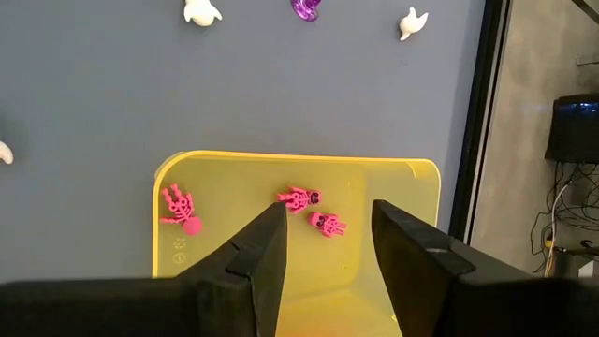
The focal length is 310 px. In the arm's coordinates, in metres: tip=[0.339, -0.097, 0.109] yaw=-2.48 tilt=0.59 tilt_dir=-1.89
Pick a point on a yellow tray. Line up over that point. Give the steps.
Yellow tray: at (335, 304)
Going straight down, the gripper lands at: (233, 188)
Gap right in the picture ≈ 0.080 m
Gap up in the picture ≈ -0.096 m
Picture right, in the arm's axes = (cos(yaw), sin(yaw)) = (cos(-2.48), sin(-2.48)) = (-0.789, -0.614)
Picture up, in the arm's axes = (-sin(yaw), cos(yaw)) = (0.614, -0.789)
Move = gap right * picture right + gap up * picture up = 0.080 * (-0.789, -0.614) + (-0.096) * (0.614, -0.789) = (-0.122, 0.027) m
Goal = tip + move = (0.339, -0.097) + (-0.122, 0.027) = (0.217, -0.070) m
Distance to move = sqrt((-0.122)^2 + 0.027^2) = 0.125 m
Lined up before moving (within 0.02 m)? 0.125 >= 0.02, so no
